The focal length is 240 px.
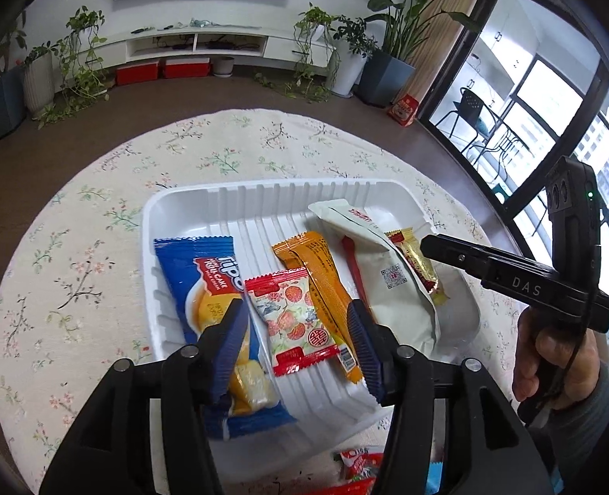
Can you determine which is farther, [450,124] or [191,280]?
[450,124]

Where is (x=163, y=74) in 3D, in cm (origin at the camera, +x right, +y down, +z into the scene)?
(-100.9, -125.7, 118.2)

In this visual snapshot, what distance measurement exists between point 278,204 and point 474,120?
265.3 cm

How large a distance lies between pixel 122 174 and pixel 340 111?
5.638 feet

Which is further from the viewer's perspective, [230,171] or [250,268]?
[230,171]

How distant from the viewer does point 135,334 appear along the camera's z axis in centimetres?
12.7

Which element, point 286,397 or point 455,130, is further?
point 455,130

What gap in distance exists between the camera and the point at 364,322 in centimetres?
9.3

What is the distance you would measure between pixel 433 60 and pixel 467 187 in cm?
126.7

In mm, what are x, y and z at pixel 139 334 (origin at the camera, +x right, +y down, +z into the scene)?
(-112, 60, 129)

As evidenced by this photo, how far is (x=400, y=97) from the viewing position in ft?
5.972

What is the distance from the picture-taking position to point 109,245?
0.150 meters

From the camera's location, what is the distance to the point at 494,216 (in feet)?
5.356

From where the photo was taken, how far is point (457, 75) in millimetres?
1629

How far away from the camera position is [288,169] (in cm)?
26.0

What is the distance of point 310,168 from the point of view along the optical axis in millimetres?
273

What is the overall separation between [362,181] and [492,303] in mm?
258

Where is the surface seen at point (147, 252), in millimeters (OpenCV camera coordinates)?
(-99, 4, 130)

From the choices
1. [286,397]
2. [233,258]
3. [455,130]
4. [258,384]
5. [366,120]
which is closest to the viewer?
[258,384]

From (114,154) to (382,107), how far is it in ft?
7.609

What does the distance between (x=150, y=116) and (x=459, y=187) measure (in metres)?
2.173

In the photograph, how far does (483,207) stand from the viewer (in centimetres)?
162.6

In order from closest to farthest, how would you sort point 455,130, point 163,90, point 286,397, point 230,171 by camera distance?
point 286,397, point 230,171, point 163,90, point 455,130
